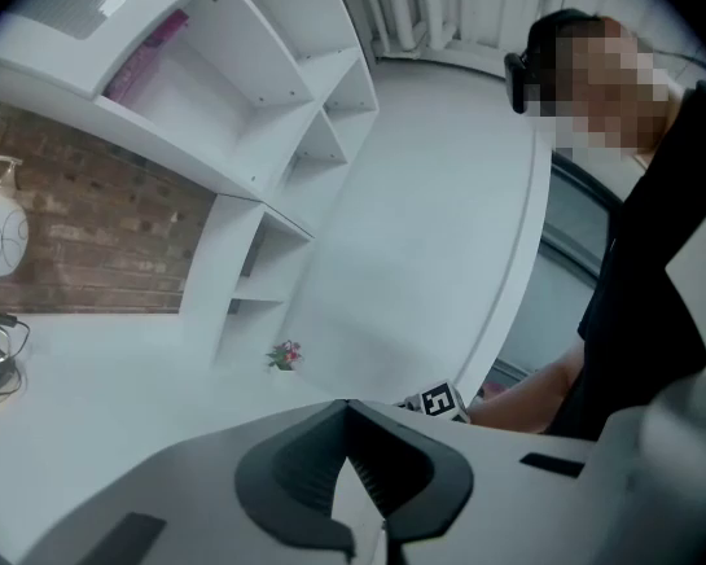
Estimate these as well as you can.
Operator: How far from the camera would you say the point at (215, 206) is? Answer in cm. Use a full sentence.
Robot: The estimated depth of the point at (215, 206) from the camera is 51.7 centimetres.
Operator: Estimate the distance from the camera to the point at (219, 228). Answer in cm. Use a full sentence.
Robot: The z-distance from the camera to the point at (219, 228) is 49.8 centimetres.
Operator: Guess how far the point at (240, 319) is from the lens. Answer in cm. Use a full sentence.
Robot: Looking through the camera, the point at (240, 319) is about 77.3 centimetres away.
